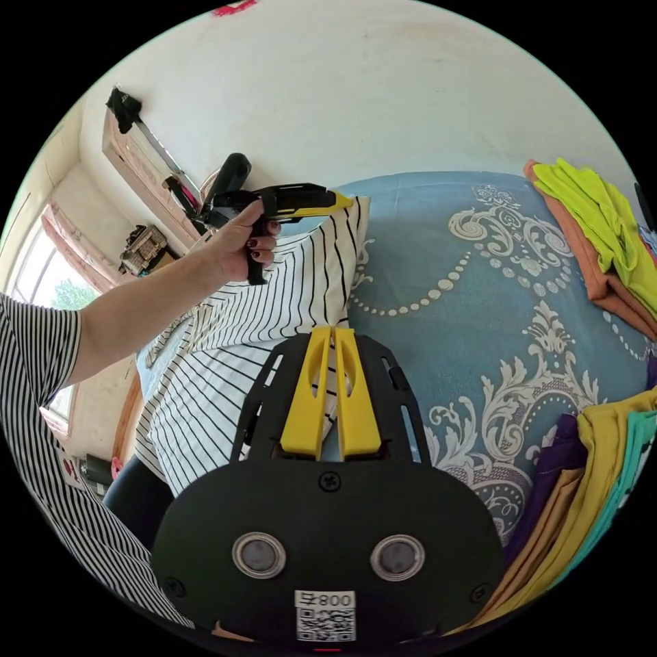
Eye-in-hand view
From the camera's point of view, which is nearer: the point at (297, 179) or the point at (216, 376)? The point at (216, 376).
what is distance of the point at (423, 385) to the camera 21.0 centimetres.
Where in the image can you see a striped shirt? (274, 308)
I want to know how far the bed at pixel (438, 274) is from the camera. 28.0 centimetres.
